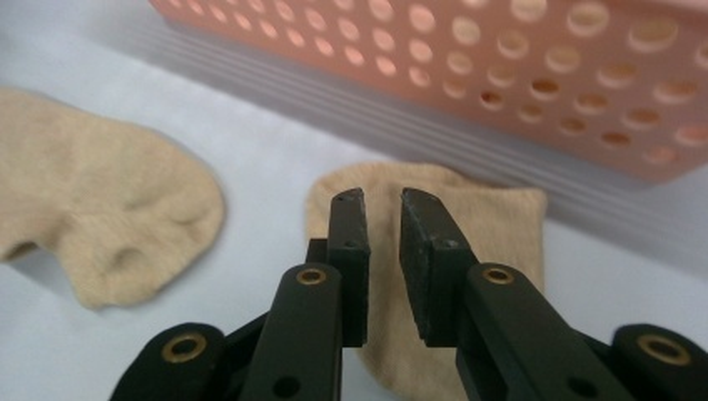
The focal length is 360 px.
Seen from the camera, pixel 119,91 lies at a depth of 0.198 meters.
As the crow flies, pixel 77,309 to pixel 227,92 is 0.122 meters.
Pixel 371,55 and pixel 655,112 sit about 0.100 meters from each other.
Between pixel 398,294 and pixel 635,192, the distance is 0.105 meters.
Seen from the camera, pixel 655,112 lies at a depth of 0.110 meters.
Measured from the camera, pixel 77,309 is 0.159 meters away.
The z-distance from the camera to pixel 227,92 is 0.188 meters.
